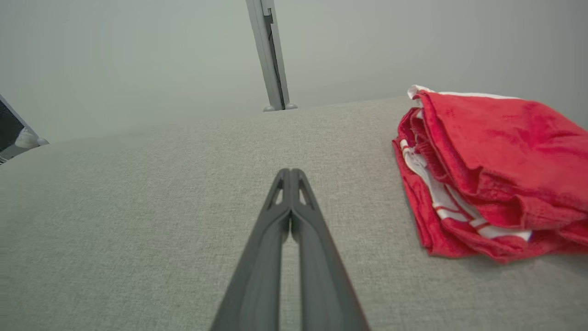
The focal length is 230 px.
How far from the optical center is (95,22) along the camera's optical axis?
594 millimetres

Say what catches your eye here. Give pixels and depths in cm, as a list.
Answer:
- garment [496,170]: 14.4 cm

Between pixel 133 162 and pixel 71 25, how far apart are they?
2.012 ft

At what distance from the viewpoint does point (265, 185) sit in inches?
9.89

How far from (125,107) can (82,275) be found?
73.5 centimetres

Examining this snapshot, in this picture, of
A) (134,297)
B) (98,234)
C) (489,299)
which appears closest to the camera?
(489,299)

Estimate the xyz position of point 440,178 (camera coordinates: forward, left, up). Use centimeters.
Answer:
(18.3, -12.1, -1.3)

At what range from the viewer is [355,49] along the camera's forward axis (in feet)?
1.941

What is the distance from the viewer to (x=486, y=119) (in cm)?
19.5

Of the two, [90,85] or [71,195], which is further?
[90,85]

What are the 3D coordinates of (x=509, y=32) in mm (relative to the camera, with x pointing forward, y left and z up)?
(523, -527, 317)

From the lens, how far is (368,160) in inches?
10.36

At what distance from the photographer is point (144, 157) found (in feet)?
1.135

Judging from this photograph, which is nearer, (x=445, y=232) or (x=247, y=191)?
(x=445, y=232)

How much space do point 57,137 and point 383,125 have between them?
1.222 m

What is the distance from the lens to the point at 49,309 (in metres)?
0.180

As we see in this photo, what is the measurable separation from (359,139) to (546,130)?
0.181m

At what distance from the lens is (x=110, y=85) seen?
71.0 centimetres
